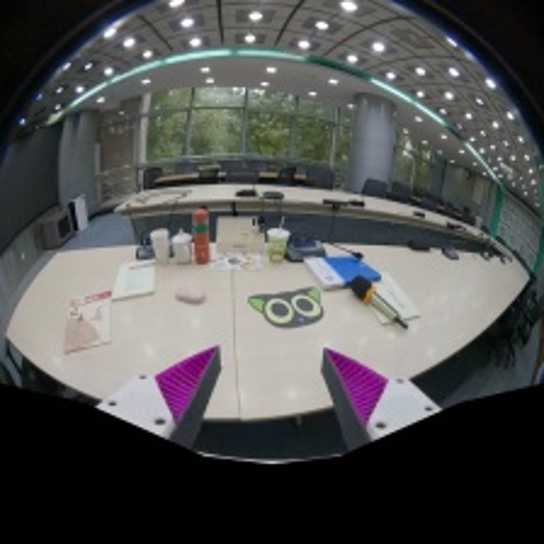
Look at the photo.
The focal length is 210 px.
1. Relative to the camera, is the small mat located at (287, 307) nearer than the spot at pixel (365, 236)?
Yes.
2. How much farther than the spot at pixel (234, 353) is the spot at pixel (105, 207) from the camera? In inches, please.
~136.7 inches.
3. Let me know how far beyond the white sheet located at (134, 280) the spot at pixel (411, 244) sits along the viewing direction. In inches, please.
~21.0 inches.
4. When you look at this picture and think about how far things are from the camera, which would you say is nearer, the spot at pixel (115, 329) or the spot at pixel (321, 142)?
The spot at pixel (115, 329).
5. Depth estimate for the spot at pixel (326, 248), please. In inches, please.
~42.9 inches.
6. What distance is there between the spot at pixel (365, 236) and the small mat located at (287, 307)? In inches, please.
~100.5 inches.
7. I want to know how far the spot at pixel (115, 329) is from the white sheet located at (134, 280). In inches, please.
~9.9 inches.
